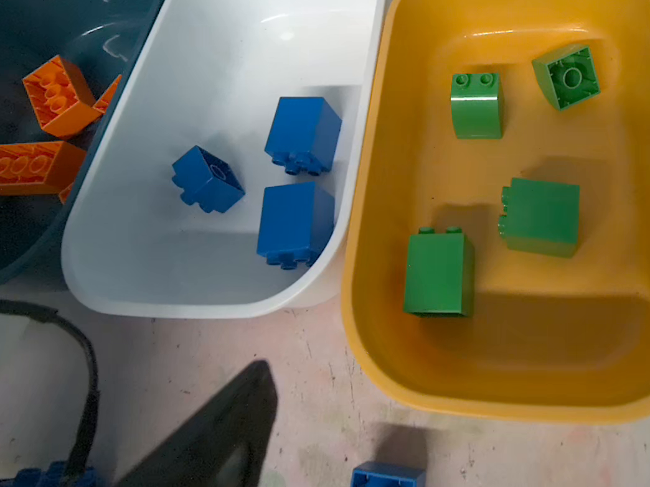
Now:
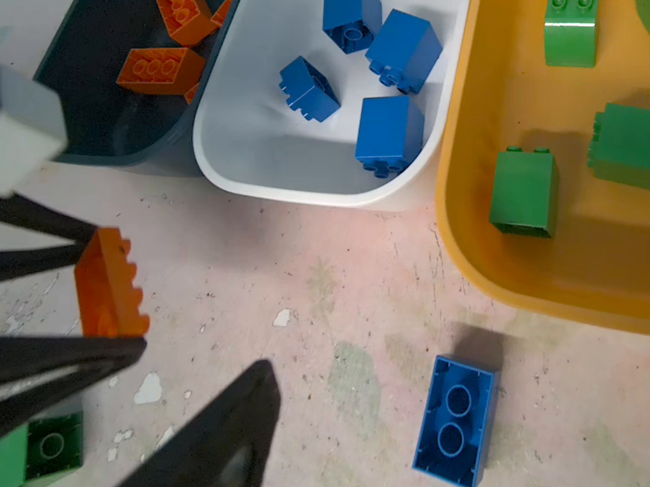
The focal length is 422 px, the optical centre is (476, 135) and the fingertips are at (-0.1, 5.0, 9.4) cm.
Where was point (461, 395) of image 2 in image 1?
out of view
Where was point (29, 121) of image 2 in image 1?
out of view
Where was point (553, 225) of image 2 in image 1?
[470, 304]
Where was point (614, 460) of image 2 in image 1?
out of view
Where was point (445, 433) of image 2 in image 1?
out of view
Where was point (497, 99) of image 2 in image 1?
[407, 177]
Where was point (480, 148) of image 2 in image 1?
[392, 230]
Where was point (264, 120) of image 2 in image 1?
[156, 217]
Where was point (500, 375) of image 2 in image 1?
[425, 477]
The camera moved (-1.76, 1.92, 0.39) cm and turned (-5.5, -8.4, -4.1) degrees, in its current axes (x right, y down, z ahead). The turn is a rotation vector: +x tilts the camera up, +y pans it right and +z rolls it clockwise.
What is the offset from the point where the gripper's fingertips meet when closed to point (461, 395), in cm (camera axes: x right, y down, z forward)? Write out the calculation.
Same point in image 1: out of view, so can't triangulate
Depth by eye: about 22.0 cm
Right of the camera: about -0.8 cm
Down from the camera: about 12.7 cm
Offset = (right, down, depth) - fingertips = (-0.8, 12.7, 22.0) - (-0.1, 5.0, 9.4) = (-0.7, 7.7, 12.6) cm
Is that point where the fingertips would close? no
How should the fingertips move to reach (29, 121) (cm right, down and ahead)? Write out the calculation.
Same point in image 1: out of view, so can't triangulate
Depth by eye: about 13.0 cm
Right of the camera = (x - centre x) * depth / focal length = (29 - 476) * 13.0 / 422 = -13.8 cm
Down from the camera = (y - centre y) * depth / focal length = (121 - 135) * 13.0 / 422 = -0.4 cm
Offset = (right, down, depth) - fingertips = (-13.8, -0.4, 13.0) - (-0.1, 5.0, 9.4) = (-13.7, -5.4, 3.6) cm
Is that point where the fingertips would close? no
